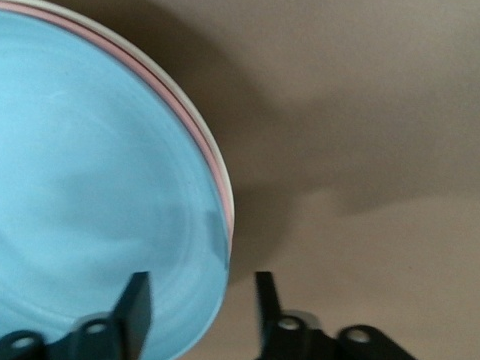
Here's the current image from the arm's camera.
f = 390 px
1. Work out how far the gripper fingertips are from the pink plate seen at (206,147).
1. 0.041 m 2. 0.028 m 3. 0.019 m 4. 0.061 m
4
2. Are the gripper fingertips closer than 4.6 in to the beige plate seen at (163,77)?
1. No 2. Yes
2
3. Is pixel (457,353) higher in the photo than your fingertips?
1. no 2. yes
1
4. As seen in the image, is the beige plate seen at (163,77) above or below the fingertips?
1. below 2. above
2
